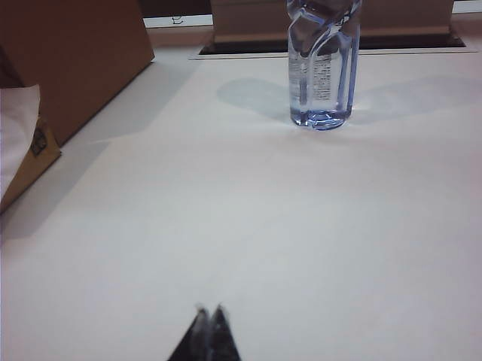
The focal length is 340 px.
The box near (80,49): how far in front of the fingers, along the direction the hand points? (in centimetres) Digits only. 33.6
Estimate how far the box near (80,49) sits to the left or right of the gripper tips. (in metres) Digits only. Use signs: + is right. -0.181
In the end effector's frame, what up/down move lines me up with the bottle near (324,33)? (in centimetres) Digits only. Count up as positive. 3.6
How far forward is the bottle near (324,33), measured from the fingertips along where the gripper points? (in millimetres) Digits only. 243
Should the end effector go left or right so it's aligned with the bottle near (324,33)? right
